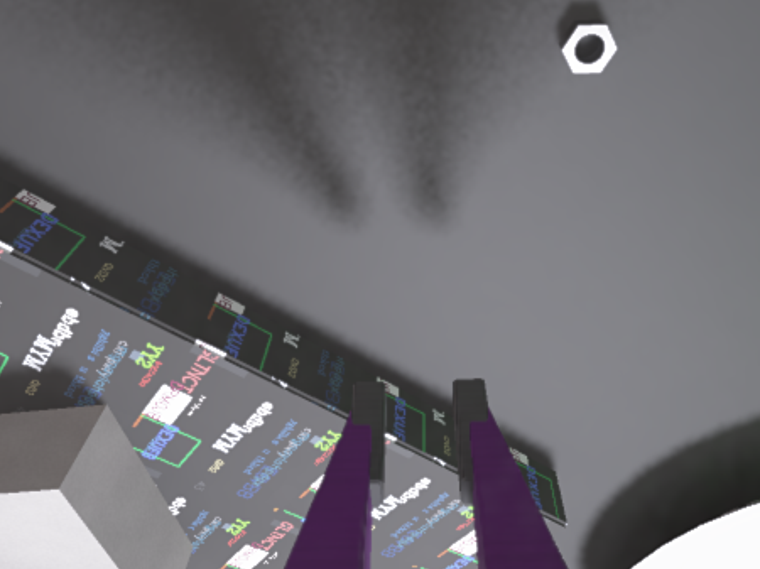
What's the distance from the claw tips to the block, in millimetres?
97
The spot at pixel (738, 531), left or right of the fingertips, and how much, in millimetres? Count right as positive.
117
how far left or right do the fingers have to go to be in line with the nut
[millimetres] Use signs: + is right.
38
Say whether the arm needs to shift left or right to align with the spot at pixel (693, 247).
right
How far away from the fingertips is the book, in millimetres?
70
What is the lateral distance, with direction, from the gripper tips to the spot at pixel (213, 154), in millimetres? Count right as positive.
-48
